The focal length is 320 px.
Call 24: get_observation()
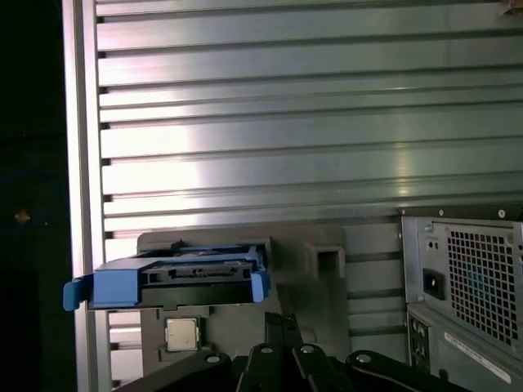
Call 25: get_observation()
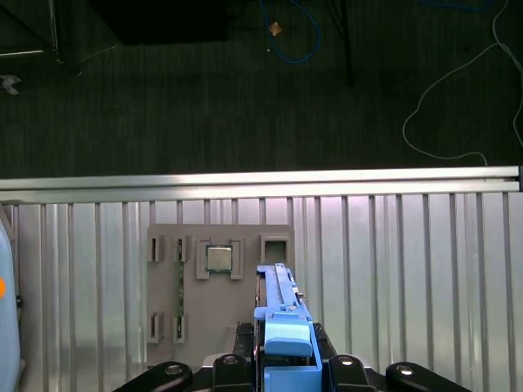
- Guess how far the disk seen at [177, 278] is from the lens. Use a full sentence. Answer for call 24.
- The depth of the disk seen at [177, 278] is 193mm.
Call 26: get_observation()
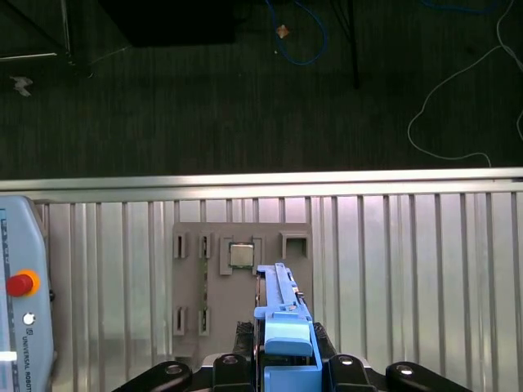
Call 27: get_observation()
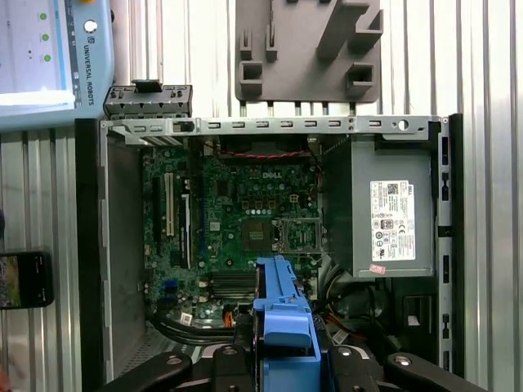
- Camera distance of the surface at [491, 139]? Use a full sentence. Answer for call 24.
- The distance between the lens and the surface at [491, 139] is 352mm.
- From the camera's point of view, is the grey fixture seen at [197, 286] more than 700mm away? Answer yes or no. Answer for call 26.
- no
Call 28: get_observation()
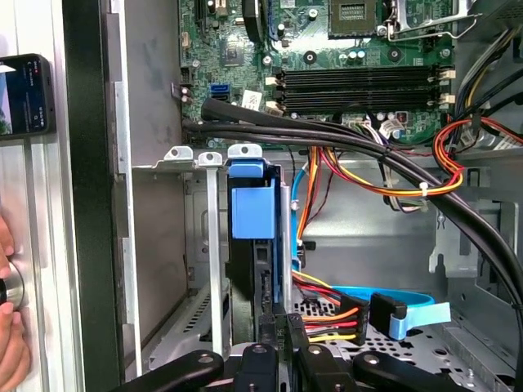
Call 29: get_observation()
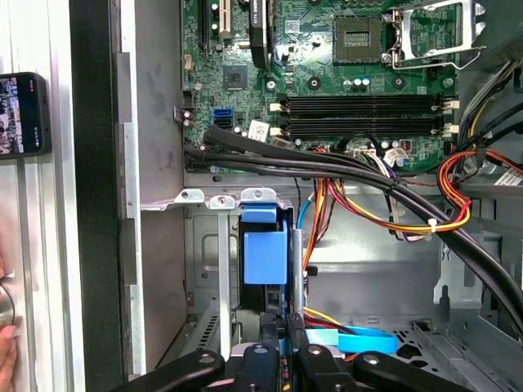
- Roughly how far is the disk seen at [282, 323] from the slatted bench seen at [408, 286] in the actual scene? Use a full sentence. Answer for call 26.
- The actual distance between the disk seen at [282, 323] and the slatted bench seen at [408, 286] is close to 437mm.
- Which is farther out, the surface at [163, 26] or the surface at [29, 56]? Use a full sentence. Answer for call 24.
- Of the surface at [163, 26] and the surface at [29, 56], the one with the larger depth is the surface at [29, 56].
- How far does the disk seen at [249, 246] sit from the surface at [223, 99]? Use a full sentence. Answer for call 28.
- The straight-line distance between the surface at [223, 99] and the disk seen at [249, 246] is 175mm.
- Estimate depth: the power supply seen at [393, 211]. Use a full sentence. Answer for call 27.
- The z-distance from the camera to the power supply seen at [393, 211] is 312mm.
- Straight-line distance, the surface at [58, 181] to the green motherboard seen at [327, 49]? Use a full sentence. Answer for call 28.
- The 3D distance between the surface at [58, 181] and the green motherboard seen at [327, 49] comes to 302mm.
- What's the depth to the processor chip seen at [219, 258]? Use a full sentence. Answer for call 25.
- The processor chip seen at [219, 258] is at a depth of 445mm.
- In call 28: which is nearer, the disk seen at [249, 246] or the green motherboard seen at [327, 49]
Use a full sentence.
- Between the disk seen at [249, 246] and the green motherboard seen at [327, 49], the one that comes first in depth is the disk.
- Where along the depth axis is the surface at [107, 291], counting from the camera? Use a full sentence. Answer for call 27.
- The distance between the lens and the surface at [107, 291] is 302mm.
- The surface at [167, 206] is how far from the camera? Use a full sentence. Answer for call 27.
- Seen from the camera, the surface at [167, 206] lies at a depth of 438mm.
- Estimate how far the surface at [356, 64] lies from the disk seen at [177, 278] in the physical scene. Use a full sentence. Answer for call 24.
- The segment joining the disk seen at [177, 278] and the surface at [356, 64] has a length of 297mm.
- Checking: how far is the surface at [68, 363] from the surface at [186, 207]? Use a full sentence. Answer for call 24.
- As the crow flies, the surface at [68, 363] to the surface at [186, 207] is 1163mm.
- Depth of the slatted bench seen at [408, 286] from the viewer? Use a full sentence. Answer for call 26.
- Measured from the camera, the slatted bench seen at [408, 286] is 491mm away.
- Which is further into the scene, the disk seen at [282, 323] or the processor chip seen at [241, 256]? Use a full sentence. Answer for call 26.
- As for the disk seen at [282, 323] and the processor chip seen at [241, 256], the farther away is the processor chip.
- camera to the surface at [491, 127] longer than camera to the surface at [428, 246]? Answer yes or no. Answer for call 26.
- yes
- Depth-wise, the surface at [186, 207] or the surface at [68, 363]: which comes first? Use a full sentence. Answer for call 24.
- In the depth comparison of the surface at [186, 207] and the surface at [68, 363], the closer one is the surface at [186, 207].
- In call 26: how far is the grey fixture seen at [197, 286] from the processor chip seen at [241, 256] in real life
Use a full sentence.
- The 3D distance between the processor chip seen at [241, 256] and the grey fixture seen at [197, 286] comes to 81mm.
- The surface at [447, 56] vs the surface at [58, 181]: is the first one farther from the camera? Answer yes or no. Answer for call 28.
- no
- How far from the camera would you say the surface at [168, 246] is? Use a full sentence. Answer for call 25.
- The depth of the surface at [168, 246] is 453mm.
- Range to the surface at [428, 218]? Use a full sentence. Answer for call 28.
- The photo places the surface at [428, 218] at a depth of 311mm.
